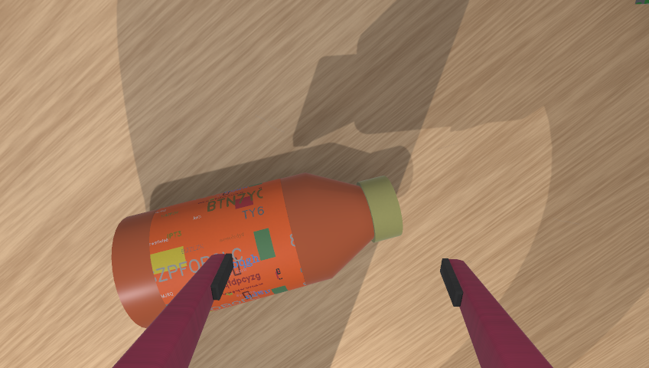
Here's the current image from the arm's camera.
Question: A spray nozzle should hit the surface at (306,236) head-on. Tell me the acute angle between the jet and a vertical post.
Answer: 24°

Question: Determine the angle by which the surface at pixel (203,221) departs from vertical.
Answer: 27°

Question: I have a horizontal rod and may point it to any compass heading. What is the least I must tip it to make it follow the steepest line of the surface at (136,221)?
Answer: 86°

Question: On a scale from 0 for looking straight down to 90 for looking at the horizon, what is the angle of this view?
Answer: 26°

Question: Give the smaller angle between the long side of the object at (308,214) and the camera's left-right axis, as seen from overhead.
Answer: 11°

